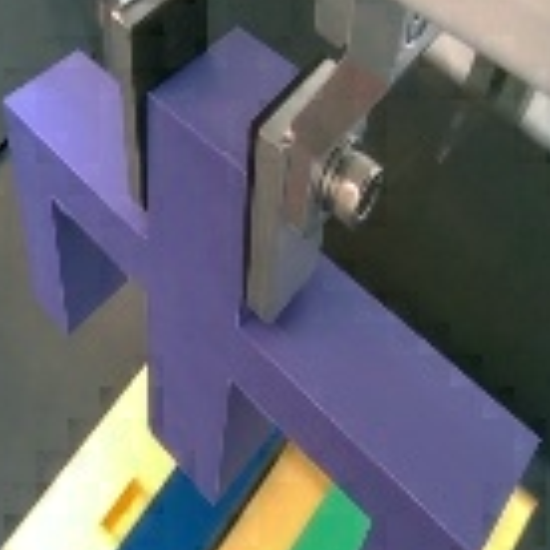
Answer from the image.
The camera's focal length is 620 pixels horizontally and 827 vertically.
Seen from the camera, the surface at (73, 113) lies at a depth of 18.4 centimeters.
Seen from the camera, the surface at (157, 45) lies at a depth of 13.8 centimeters.
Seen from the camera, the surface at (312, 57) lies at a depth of 44.7 centimeters.
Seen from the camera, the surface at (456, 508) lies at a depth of 13.4 centimeters.
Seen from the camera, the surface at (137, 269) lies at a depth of 17.1 centimeters.
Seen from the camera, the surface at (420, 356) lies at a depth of 15.4 centimeters.
